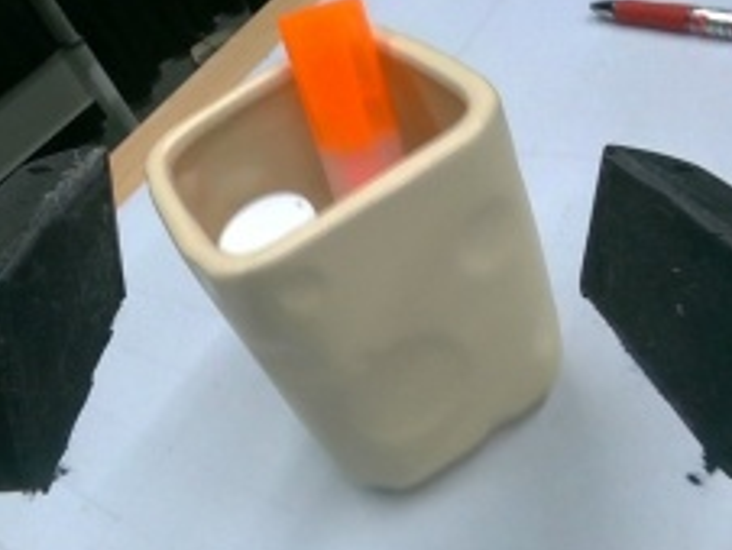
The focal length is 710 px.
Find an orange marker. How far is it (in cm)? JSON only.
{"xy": [341, 85], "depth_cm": 19.3}
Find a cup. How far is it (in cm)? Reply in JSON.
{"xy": [393, 321], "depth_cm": 16.6}
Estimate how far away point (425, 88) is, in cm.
18.4
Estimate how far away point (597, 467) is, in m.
0.20
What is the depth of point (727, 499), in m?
0.18
